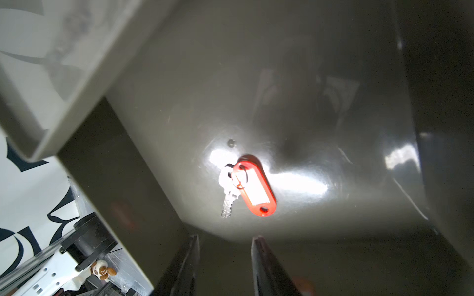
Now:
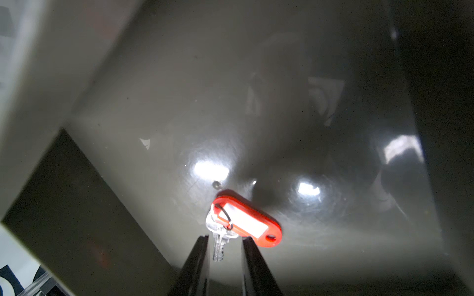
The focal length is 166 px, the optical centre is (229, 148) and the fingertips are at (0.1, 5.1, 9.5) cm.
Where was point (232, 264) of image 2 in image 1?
[238, 220]
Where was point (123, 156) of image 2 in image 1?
[151, 117]
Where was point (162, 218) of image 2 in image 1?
[180, 176]
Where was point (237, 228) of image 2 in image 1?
[245, 193]
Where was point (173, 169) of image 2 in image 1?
[194, 133]
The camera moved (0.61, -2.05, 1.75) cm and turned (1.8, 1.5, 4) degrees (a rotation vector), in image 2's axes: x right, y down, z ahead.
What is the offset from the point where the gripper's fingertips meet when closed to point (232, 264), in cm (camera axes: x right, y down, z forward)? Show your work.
Match in image 1: (238, 220)
Lens distortion: small
With the camera's turn undone = (238, 220) rotated by (-1.8, -1.5, -4) degrees = (239, 226)
Shift in y = 226 - 264 = -38 px
Pixels from centre = 226 - 148 = 78 px
Depth = (focal length * move down - pixels from centre * move ahead) / shift = (166 * (-2.05) - 78 * 1.75) / (-38) = (-340.3 - 136.5) / (-38) = -476.8 / (-38) = 12.5 cm
Right of the camera: about 0.3 cm
Down from the camera: about 8.2 cm
From the fingertips = (right, down, depth) - fingertips = (0.3, 8.2, 12.5) - (0.1, 5.1, 9.5) = (0.2, 3.1, 3.0) cm
Between the fingers? no
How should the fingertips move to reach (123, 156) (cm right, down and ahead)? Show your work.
Match in image 1: (151, 117)
Lens distortion: small, but non-square pixels can throw off triangulation
Depth: about 11.9 cm
Right of the camera = (x - centre x) * depth / focal length = (123 - 229) * 11.9 / 166 = -7.6 cm
Down from the camera = (y - centre y) * depth / focal length = (156 - 148) * 11.9 / 166 = 0.6 cm
From the fingertips = (right, down, depth) - fingertips = (-7.6, 0.6, 11.9) - (0.1, 5.1, 9.5) = (-7.7, -4.5, 2.4) cm
Between the fingers? no
